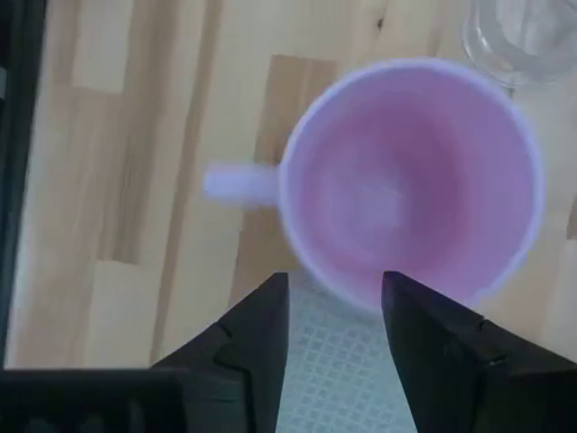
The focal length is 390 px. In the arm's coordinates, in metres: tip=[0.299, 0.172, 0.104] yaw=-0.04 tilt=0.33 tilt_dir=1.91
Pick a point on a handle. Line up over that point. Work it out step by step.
Handle: pixel (242, 184)
Spot straight below the gripper: (342, 243)
Gap right in the image ≈ -0.057 m
Gap up in the image ≈ 0.031 m
Image right, in the arm's axes = (cos(yaw), sin(yaw)) = (cos(-0.04), sin(-0.04)) = (0.999, -0.040)
Image up, in the arm's axes = (-sin(yaw), cos(yaw)) = (0.040, 0.999)
Move = gap right · image right + gap up · image up = -0.057 · (0.999, -0.040) + 0.031 · (0.040, 0.999) = (-0.056, 0.033) m
Target = tip + move = (0.299, 0.172) + (-0.056, 0.033) = (0.243, 0.205) m
Length of the move = √((-0.056)² + 0.033²) = 0.065 m
Lined up before the move (within 0.02 m)? 0.065 ≥ 0.02, so no
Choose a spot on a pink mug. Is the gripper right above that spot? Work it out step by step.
Pink mug: pixel (402, 187)
Spot straight below the gripper: (342, 243)
Gap right in the image ≈ 0.030 m
Gap up in the image ≈ 0.029 m
Image right, in the arm's axes = (cos(yaw), sin(yaw)) = (cos(-0.04), sin(-0.04)) = (0.999, -0.040)
Image up, in the arm's axes = (-sin(yaw), cos(yaw)) = (0.040, 0.999)
Move = gap right · image right + gap up · image up = 0.030 · (0.999, -0.040) + 0.029 · (0.040, 0.999) = (0.031, 0.028) m
Target = tip + move = (0.299, 0.172) + (0.031, 0.028) = (0.330, 0.200) m
Length of the move = √(0.031² + 0.028²) = 0.042 m
Lined up (within 0.02 m)? 0.042 ≥ 0.02, so no
